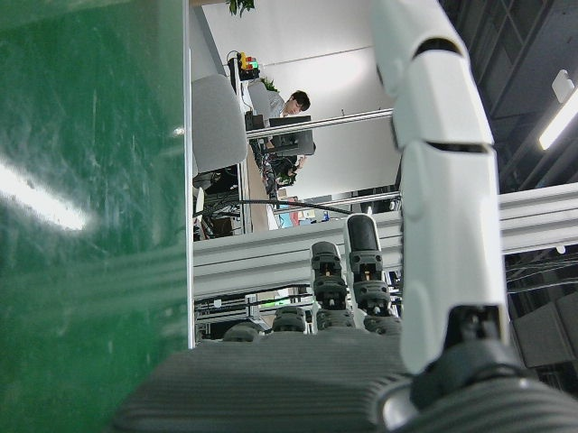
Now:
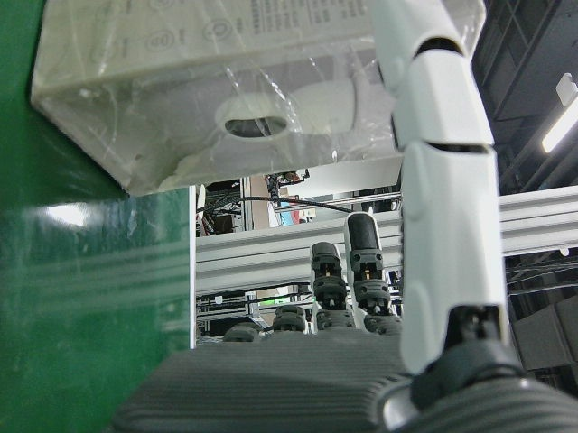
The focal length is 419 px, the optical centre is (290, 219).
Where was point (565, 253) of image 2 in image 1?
[562, 250]
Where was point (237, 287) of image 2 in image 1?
[237, 290]
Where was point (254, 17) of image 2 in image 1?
moved
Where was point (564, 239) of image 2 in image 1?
[562, 237]
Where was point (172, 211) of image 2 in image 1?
[169, 215]
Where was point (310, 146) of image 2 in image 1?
moved
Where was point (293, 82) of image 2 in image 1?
moved
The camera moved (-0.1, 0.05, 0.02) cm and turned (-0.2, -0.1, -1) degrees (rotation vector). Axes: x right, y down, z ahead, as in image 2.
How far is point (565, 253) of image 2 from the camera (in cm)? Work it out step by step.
Same point in image 1: (562, 250)
Lens distortion: small
Without the rotation = (562, 250) rotated by (0.2, 0.1, 1) degrees = (562, 253)
Parallax in x = 562 - 565 = -3 px, too small to triangulate
Depth by eye ≈ 45.4 cm
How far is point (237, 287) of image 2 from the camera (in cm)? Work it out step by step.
Same point in image 1: (237, 290)
Lens distortion: small
Without the rotation = (237, 290) rotated by (0.2, 0.1, 1) degrees = (237, 288)
Parallax in y = 288 - 287 = 1 px, too small to triangulate
Depth by eye ≈ 47.0 cm
